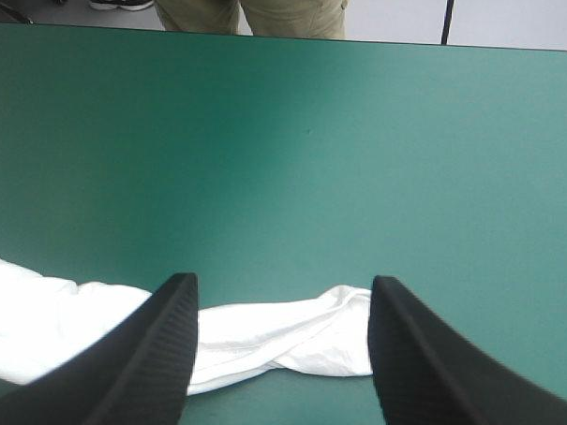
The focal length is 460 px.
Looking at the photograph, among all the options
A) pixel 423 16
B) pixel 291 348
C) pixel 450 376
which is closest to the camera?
pixel 450 376

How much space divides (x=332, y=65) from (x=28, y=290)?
39.0 cm

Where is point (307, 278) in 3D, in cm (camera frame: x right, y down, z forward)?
(2.2, 5.8, 41.5)

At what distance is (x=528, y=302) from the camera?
39.6cm

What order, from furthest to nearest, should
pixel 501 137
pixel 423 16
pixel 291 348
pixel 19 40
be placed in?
pixel 423 16 > pixel 19 40 > pixel 501 137 > pixel 291 348

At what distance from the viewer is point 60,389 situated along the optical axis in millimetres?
70

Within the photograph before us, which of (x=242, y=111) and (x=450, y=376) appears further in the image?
(x=242, y=111)

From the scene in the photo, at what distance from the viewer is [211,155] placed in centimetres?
48.4

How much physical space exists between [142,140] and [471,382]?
0.472m

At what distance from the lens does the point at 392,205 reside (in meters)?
0.444

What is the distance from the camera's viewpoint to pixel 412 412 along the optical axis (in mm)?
91

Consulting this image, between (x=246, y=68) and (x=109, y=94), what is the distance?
16.2 centimetres

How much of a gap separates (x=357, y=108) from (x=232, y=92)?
143 mm

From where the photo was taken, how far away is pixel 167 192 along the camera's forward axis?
18.32 inches

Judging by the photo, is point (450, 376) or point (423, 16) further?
point (423, 16)

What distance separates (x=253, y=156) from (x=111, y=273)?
0.178 metres

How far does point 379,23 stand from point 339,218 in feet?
4.343

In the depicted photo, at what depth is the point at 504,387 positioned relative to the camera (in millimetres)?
74

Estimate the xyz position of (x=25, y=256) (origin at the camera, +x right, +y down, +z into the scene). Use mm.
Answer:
(-243, 42, 441)

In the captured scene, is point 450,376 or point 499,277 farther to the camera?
point 499,277

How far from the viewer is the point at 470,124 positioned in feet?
1.582

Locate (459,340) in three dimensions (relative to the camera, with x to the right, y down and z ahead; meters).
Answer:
(0.033, 0.024, 0.090)

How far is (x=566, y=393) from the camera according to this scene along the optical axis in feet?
1.192
